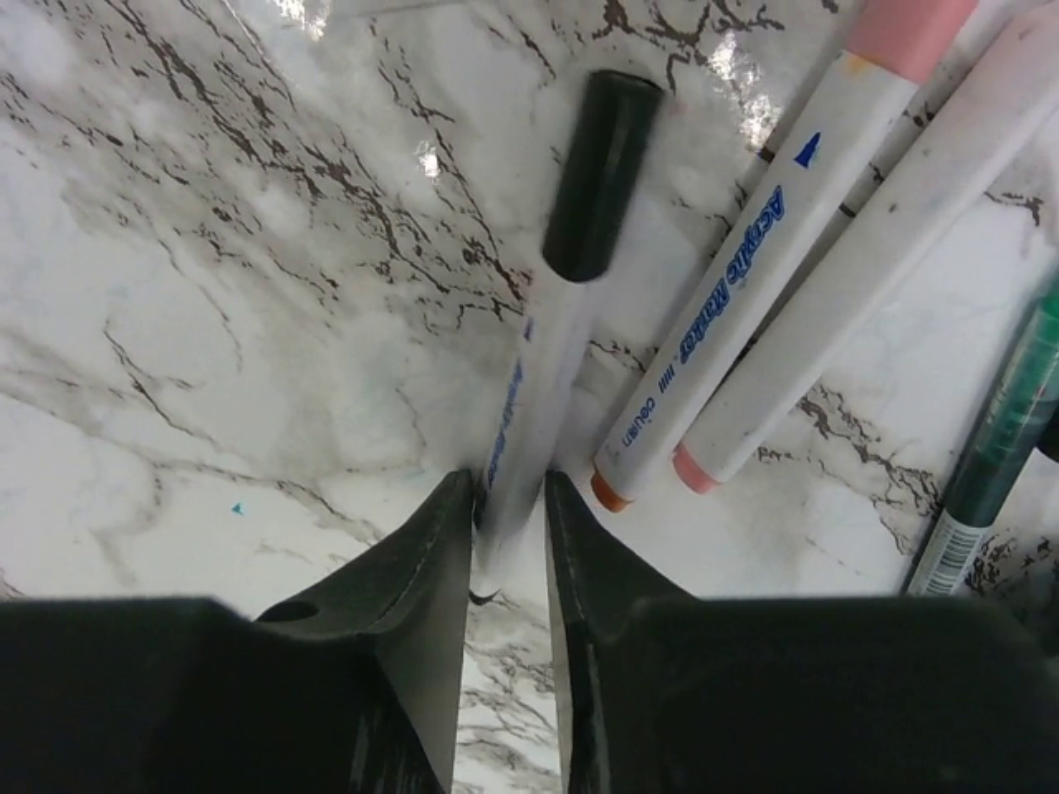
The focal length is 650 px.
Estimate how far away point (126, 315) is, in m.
0.13
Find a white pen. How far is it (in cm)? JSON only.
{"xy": [619, 106], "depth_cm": 9.4}
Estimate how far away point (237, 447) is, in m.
0.15
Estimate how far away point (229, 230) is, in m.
0.12
